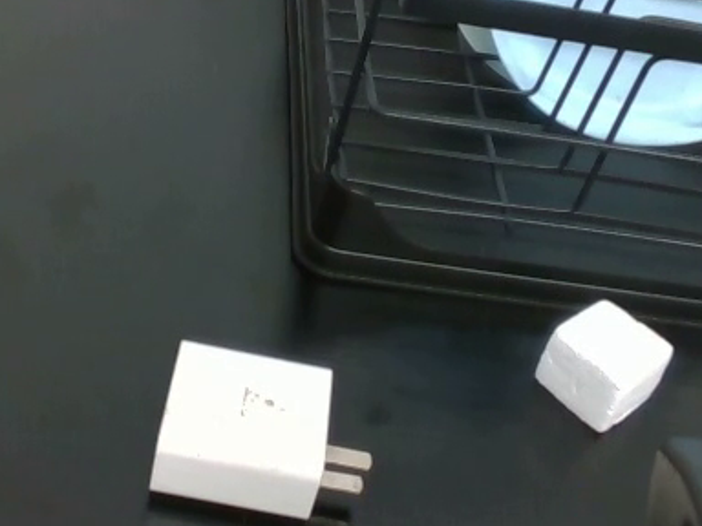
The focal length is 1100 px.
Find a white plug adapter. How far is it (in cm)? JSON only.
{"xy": [247, 417], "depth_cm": 34.7}
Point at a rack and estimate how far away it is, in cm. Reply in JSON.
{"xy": [437, 183], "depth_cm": 49.0}
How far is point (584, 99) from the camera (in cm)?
51.4
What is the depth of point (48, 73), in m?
0.522
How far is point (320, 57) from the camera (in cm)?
53.8
